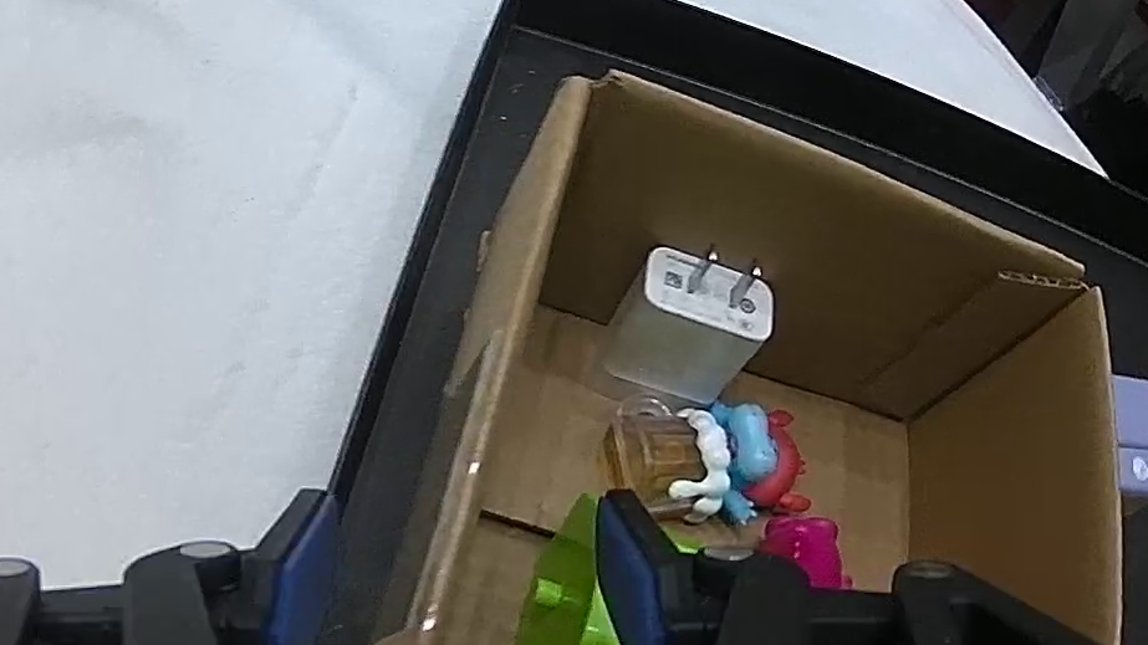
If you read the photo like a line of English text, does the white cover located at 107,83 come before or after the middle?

Before

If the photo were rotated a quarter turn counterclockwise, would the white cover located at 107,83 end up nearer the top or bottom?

Bottom

